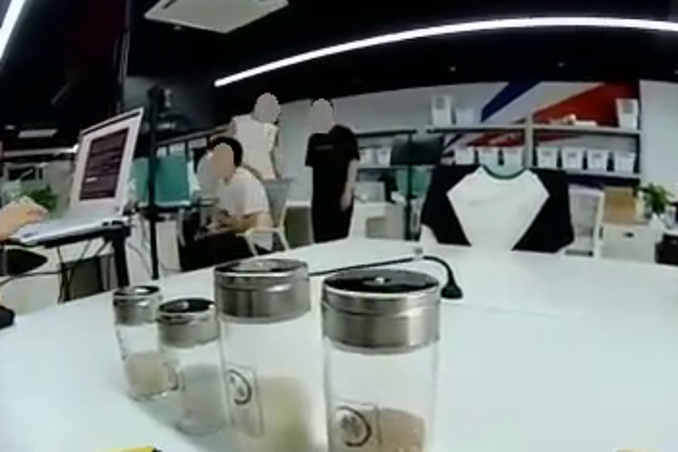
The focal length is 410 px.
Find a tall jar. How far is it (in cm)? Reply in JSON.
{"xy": [379, 313], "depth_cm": 16.0}
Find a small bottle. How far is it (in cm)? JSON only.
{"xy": [134, 304], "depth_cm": 26.9}
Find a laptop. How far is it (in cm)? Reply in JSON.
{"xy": [109, 143], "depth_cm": 76.2}
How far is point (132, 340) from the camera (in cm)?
27.1
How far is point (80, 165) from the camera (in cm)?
82.2
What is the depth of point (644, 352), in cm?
38.4
